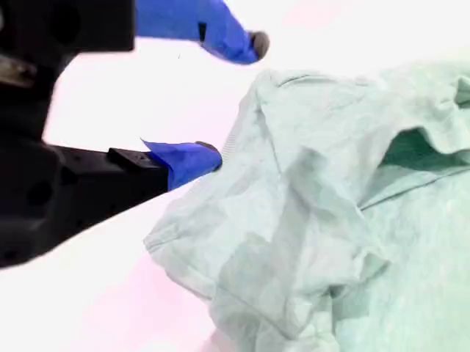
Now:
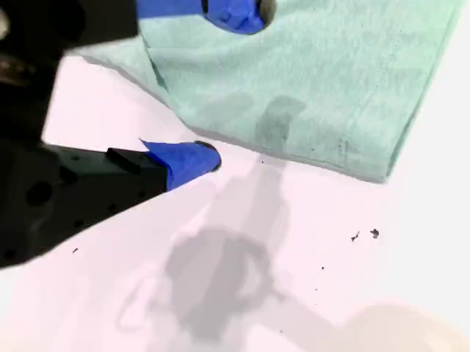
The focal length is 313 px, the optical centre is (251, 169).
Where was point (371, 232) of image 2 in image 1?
out of view
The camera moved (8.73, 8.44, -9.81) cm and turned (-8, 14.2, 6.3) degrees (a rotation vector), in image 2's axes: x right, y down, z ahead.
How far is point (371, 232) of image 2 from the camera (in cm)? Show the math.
Match in image 1: out of view, so can't triangulate
Depth by eye ≈ 12.8 cm
